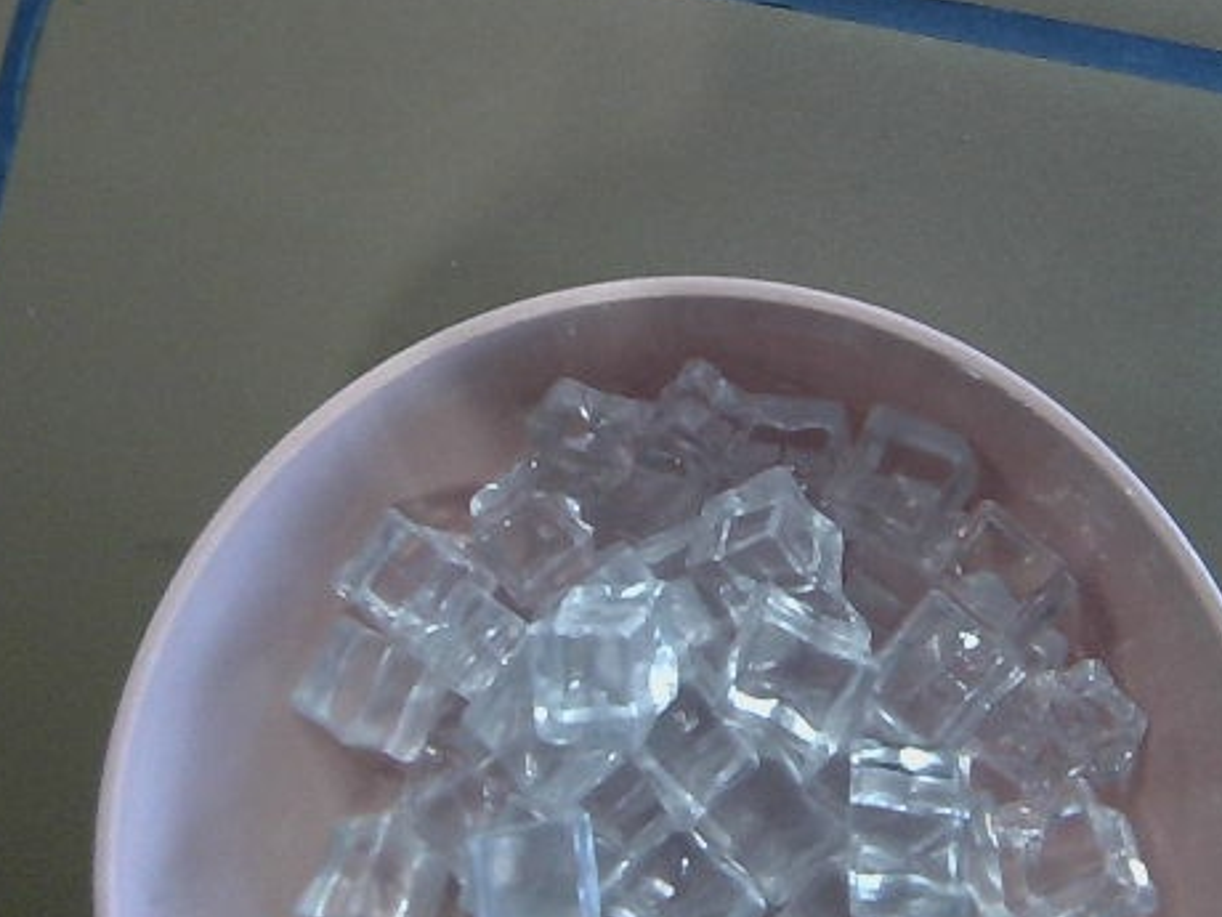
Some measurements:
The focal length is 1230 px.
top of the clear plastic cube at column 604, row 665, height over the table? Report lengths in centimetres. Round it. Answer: 9 cm.
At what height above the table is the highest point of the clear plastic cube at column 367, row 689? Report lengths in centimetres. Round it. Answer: 5 cm.
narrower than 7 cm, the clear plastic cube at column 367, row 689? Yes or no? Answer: Yes.
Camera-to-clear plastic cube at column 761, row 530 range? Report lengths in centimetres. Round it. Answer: 25 cm.
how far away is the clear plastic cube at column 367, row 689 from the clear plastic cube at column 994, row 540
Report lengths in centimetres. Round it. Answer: 14 cm.
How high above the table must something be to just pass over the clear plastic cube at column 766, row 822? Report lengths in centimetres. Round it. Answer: 7 cm.
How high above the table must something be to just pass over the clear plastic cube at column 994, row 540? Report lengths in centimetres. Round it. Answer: 6 cm.
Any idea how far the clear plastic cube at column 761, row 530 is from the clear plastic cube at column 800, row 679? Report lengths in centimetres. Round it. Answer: 3 cm.
